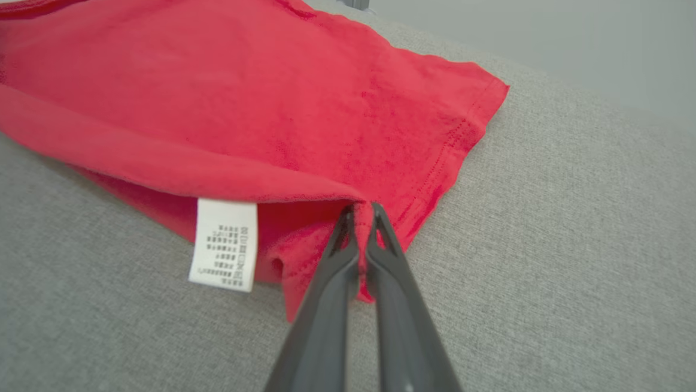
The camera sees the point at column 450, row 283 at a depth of 6.3 inches.
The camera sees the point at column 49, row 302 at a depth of 5.5 inches.
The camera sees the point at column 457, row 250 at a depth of 6.8 inches.
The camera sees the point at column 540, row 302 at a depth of 6.4 inches.
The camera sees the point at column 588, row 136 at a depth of 10.0 inches.
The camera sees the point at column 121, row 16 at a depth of 10.0 inches.
